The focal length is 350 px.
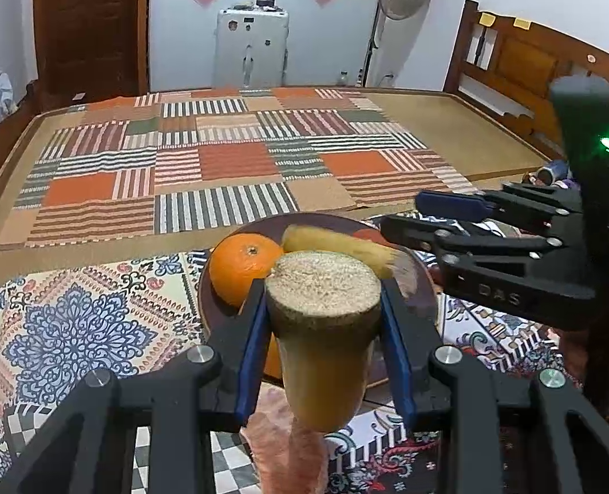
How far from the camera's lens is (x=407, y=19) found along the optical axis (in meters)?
1.666

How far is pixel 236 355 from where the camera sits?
8.5cm

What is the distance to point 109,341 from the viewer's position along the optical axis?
0.820 feet

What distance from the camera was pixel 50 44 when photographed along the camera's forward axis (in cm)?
174.2

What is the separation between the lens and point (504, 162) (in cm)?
102.7

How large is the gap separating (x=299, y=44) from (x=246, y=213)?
170.7 cm

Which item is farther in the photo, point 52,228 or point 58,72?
point 58,72

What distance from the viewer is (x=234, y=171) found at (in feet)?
2.602

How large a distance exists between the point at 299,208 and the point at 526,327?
50.8 centimetres

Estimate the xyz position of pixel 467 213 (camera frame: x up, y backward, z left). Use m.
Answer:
(0.020, -0.218, -0.109)

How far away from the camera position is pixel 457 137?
1127mm

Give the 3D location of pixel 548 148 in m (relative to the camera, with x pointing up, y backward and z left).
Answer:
(0.371, -1.137, -0.992)

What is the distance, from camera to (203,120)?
0.985 metres

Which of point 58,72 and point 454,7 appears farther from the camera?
point 58,72

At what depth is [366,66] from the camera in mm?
2014

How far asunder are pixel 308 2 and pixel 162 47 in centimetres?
91.9

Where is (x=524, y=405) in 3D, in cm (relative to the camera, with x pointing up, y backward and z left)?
(-3.9, -6.4, -4.9)

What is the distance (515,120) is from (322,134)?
0.930 meters

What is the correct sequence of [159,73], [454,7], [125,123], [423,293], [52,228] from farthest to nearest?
[159,73], [454,7], [125,123], [52,228], [423,293]

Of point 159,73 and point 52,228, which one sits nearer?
point 52,228

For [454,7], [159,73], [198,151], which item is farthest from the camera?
[159,73]

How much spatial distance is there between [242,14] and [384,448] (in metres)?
1.759

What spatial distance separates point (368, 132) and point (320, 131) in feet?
0.532
